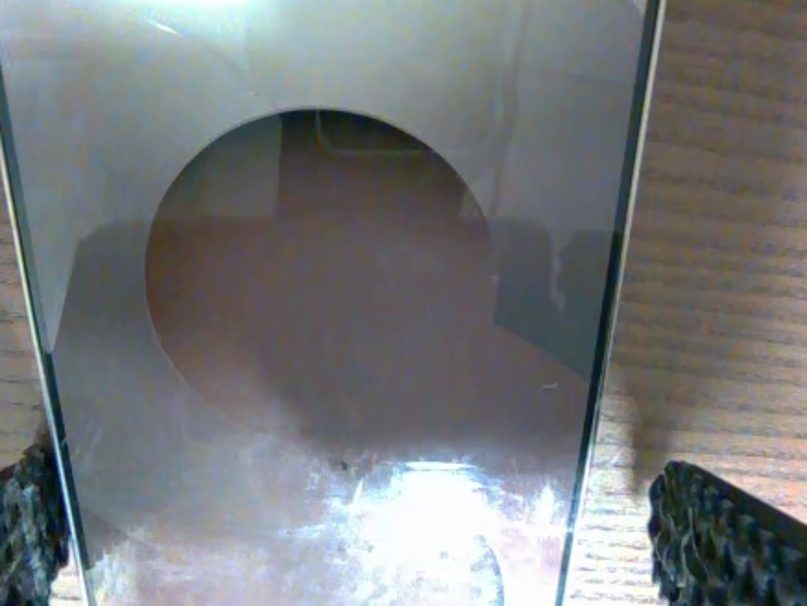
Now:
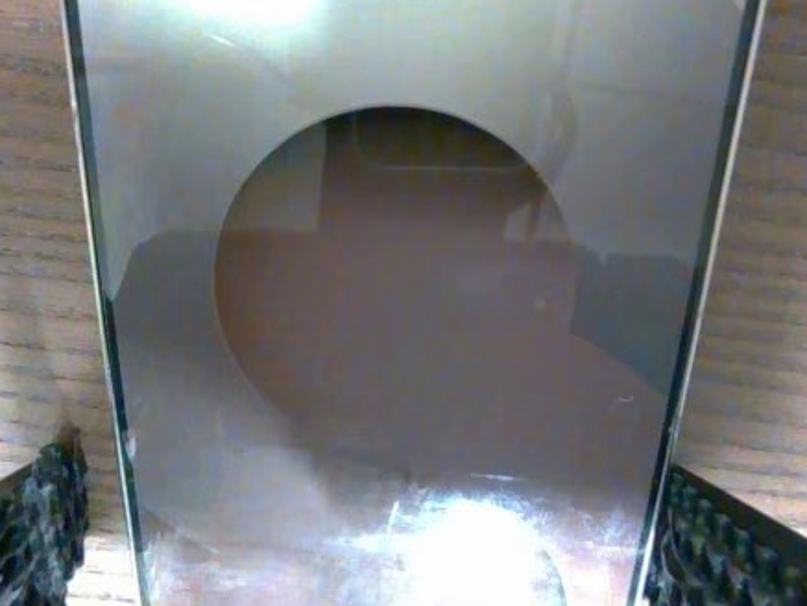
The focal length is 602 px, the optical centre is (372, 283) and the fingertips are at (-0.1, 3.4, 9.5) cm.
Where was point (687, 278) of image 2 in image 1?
[604, 266]
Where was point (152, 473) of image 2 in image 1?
[93, 472]
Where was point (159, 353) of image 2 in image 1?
[94, 353]
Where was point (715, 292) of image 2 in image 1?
[632, 281]
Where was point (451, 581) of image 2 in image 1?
[393, 564]
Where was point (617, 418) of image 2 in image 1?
[543, 404]
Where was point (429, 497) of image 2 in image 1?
[367, 487]
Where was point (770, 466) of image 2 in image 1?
[691, 444]
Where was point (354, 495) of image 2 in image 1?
[294, 488]
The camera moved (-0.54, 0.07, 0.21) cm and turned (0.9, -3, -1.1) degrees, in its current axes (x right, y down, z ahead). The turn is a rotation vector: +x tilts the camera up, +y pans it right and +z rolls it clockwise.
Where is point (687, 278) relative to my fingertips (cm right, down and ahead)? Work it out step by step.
Same point in image 1: (604, 266)
Lens distortion: small
Corrected for the turn = (604, 266) rotated by (-0.9, 3, 1.1) degrees = (641, 280)
Parallax in x = 641 - 687 = -46 px
Pixels from centre = 641 - 372 = 269 px
Depth = (focal length × move right - pixels from centre × move ahead) / parallax = (602 × (-0.54) - 269 × 0.21) / (-46) = (-325.08 - 56.49) / (-46) = -381.57 / (-46) = 8.3 cm
Right of the camera = (x - centre x) × depth / focal length = (687 - 372) × 8.3 / 602 = 4.3 cm
Down from the camera = (y - centre y) × depth / focal length = (278 - 283) × 8.3 / 602 = -0.1 cm
From the fingertips = (right, down, depth) - fingertips = (4.3, -0.1, 8.3) - (-0.1, 3.4, 9.5) = (4.4, -3.5, -1.2) cm
If I closed now, would that point be between the fingertips? no
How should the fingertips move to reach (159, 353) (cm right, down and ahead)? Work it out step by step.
Same point in image 1: (94, 353)
Lens distortion: small
Corrected for the turn = (94, 353) rotated by (-0.9, 3, 1.1) degrees = (130, 356)
Parallax in x = 130 - 159 = -29 px
Pixels from centre = 130 - 372 = -242 px
Depth = (focal length × move right - pixels from centre × move ahead) / parallax = (602 × (-0.54) - (-242) × 0.21) / (-29) = (-325.08 - (-50.82)) / (-29) = -274.26 / (-29) = 9.5 cm
Right of the camera = (x - centre x) × depth / focal length = (159 - 372) × 9.5 / 602 = -3.4 cm
Down from the camera = (y - centre y) × depth / focal length = (353 - 283) × 9.5 / 602 = 1.1 cm
From the fingertips = (right, down, depth) - fingertips = (-3.4, 1.1, 9.5) - (-0.1, 3.4, 9.5) = (-3.3, -2.3, 0.0) cm
If I closed now, would that point be between the fingertips? no
